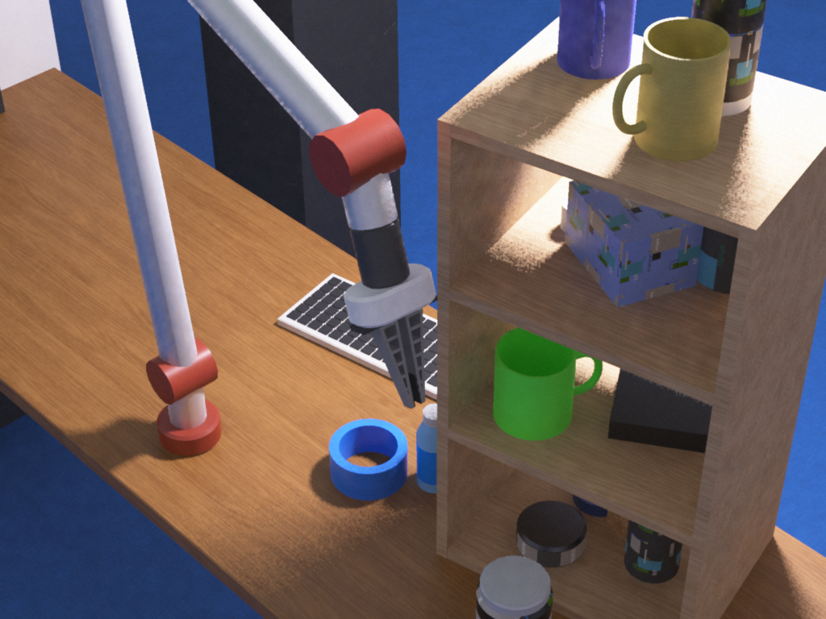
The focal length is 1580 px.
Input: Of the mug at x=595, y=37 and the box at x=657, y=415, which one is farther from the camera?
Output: The box.
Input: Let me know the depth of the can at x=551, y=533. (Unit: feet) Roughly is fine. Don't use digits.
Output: Six feet.
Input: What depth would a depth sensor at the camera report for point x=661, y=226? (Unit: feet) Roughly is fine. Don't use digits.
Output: Five feet.
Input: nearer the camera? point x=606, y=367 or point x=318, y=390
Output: Point x=606, y=367.
